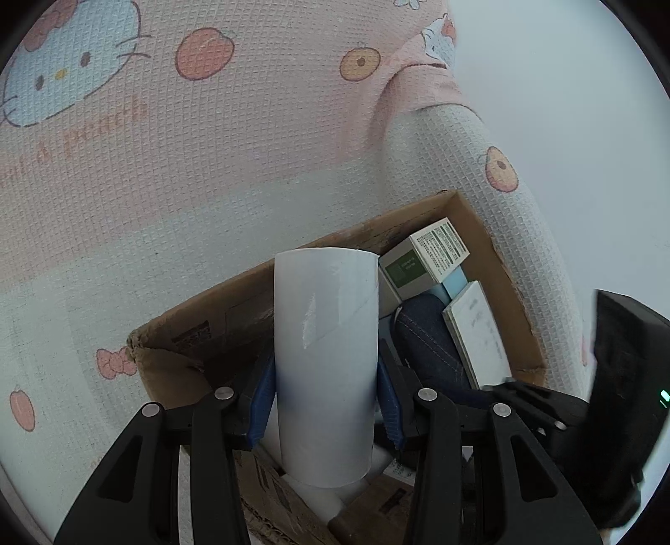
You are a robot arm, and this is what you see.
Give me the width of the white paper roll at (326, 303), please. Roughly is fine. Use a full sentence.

A gripper closing on the white paper roll at (326, 303) needs an opening of about 42 mm.

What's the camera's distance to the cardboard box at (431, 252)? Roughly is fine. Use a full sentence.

The cardboard box at (431, 252) lies at roughly 185 mm from the camera.

